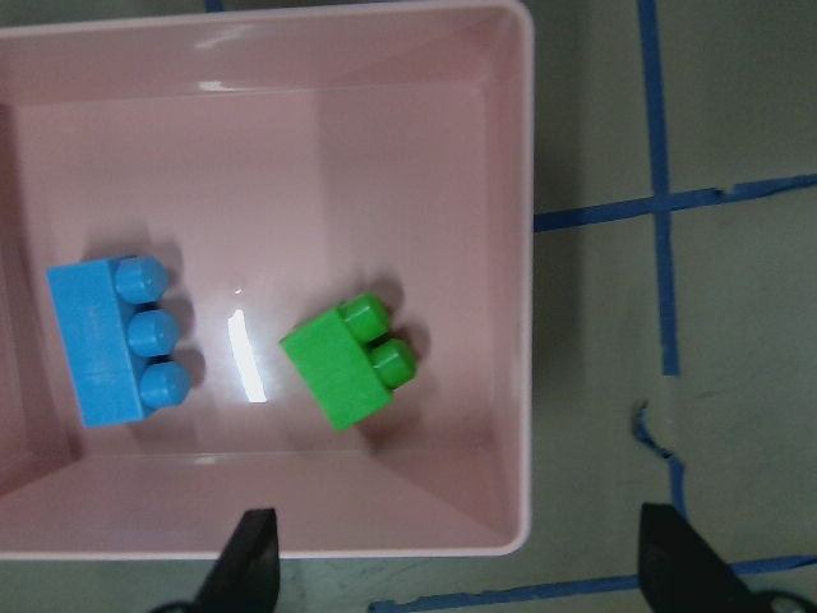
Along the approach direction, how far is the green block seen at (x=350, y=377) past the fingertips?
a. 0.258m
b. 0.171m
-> b. 0.171m
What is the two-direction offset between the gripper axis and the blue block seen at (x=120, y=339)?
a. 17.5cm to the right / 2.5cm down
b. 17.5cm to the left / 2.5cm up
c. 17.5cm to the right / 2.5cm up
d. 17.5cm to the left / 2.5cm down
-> b. 17.5cm to the left / 2.5cm up
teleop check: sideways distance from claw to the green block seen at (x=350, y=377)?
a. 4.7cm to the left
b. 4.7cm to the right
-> a. 4.7cm to the left
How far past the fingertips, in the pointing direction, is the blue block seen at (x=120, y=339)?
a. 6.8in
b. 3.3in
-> a. 6.8in
